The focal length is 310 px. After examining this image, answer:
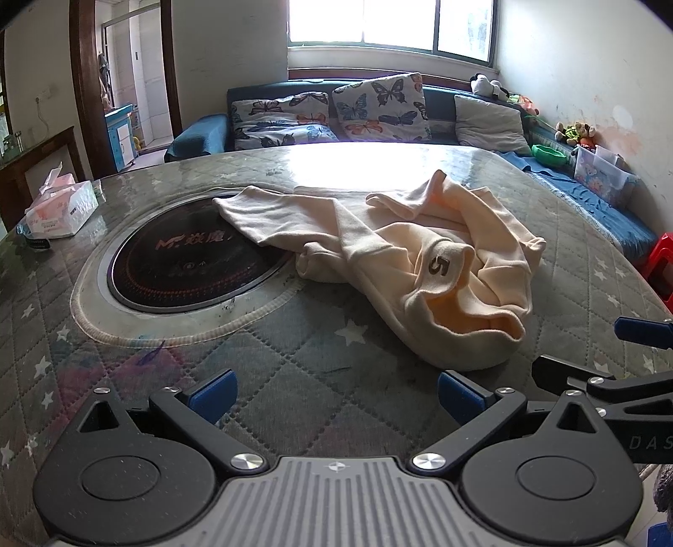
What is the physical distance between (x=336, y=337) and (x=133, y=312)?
183mm

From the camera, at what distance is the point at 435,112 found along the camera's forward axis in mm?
1772

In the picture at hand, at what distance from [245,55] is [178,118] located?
0.599 m

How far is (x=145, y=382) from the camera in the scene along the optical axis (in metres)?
0.185

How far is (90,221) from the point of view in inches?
14.43

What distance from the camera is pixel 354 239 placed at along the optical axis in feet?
0.826

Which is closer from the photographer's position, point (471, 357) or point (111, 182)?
point (471, 357)

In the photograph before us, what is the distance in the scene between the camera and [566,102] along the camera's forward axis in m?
1.506

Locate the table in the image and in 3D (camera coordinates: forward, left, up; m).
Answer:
(280, 378), at (0.196, 0.037, -0.053)

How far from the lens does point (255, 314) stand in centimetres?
23.8

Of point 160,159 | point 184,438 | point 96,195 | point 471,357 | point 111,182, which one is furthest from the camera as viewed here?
point 160,159

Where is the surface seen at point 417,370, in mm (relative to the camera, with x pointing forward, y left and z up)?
(201, -53, -49)

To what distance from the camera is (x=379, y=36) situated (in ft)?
6.452

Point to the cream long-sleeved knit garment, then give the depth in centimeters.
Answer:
(420, 269), 22.4 centimeters

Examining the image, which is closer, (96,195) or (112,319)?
(112,319)

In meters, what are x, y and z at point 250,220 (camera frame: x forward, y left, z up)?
(0.339, 0.099, 0.088)

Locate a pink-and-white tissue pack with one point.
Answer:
(63,206)

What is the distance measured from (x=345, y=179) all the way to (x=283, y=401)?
34.6cm

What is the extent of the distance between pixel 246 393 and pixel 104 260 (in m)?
0.267

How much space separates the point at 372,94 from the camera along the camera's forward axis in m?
1.590
